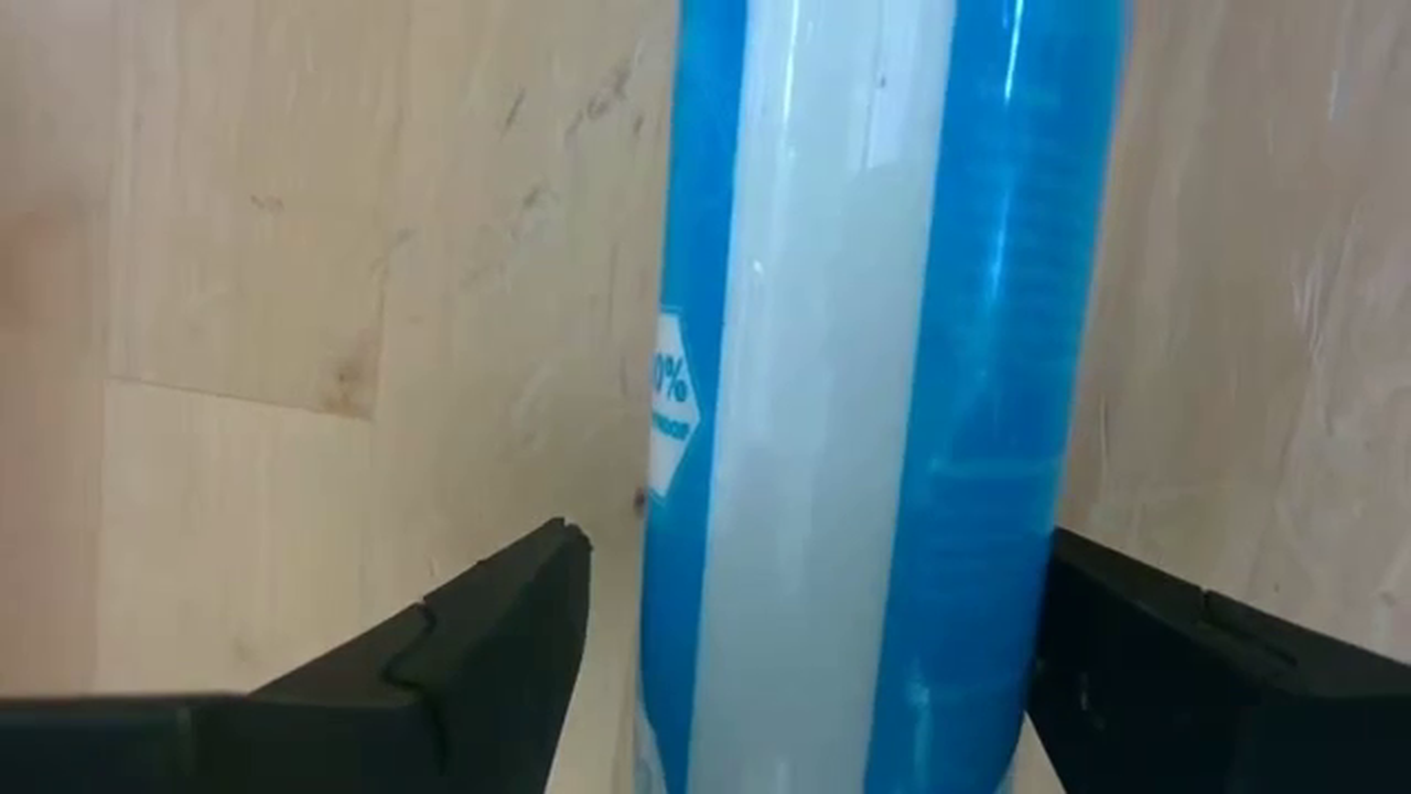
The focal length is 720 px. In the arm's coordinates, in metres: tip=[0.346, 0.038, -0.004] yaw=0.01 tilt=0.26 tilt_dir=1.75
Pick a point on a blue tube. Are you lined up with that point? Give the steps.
Blue tube: at (880, 395)
Going straight down, the gripper lands at: (777, 528)
Offset right in the picture ≈ 0.008 m
Offset up in the picture ≈ 0.023 m
Picture right, in the arm's axes = (cos(yaw), sin(yaw)) = (cos(0.01), sin(0.01)) = (1.000, 0.010)
Picture up, in the arm's axes = (-sin(yaw), cos(yaw)) = (-0.010, 1.000)
Move = offset right × picture right + offset up × picture up = 0.008 × (1.000, 0.010) + 0.023 × (-0.010, 1.000) = (0.008, 0.023) m
Goal = tip + move = (0.346, 0.038) + (0.008, 0.023) = (0.354, 0.061) m
Length of the move = √(0.008² + 0.023²) = 0.024 m
Lined up (within 0.02 m)? 0.024 ≥ 0.02, so no
